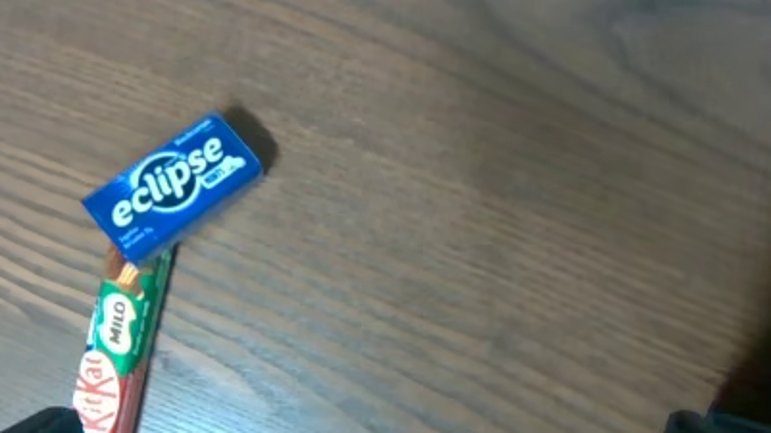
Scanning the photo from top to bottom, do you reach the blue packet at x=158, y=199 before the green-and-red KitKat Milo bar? yes
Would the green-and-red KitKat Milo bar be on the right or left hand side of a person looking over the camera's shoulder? left
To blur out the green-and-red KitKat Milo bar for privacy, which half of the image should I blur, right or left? left
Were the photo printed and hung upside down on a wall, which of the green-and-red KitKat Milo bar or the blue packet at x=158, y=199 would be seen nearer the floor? the blue packet
